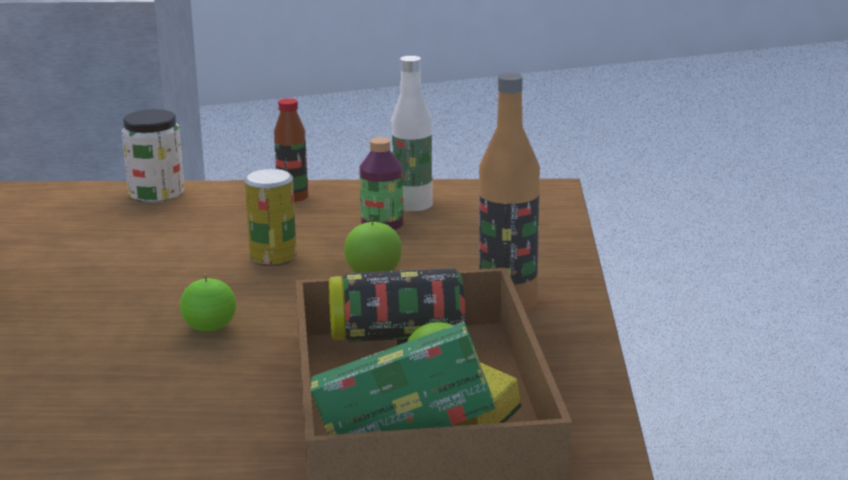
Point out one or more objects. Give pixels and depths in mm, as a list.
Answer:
- can [270,217]: 1843 mm

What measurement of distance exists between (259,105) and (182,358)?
3406mm

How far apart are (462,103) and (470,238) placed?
3025 mm

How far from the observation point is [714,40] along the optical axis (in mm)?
5518

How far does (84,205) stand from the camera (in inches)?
82.84

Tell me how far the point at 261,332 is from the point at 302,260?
227 mm

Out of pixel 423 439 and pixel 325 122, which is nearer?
pixel 423 439

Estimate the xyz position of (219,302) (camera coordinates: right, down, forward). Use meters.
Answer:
(-0.251, 0.077, 1.657)

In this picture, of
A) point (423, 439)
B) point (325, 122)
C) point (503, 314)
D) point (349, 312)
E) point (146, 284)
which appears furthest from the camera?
point (325, 122)

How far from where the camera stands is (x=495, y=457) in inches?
52.34

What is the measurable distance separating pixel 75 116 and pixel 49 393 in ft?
4.953

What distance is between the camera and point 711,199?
4.001 meters

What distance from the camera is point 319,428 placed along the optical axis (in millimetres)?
1460

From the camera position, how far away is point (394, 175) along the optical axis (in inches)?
77.20

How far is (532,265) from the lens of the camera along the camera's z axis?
1.714 meters

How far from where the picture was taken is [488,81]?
204.98 inches

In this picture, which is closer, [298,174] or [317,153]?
[298,174]

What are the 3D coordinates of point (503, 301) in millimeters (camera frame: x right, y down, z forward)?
(98, 76, 1660)
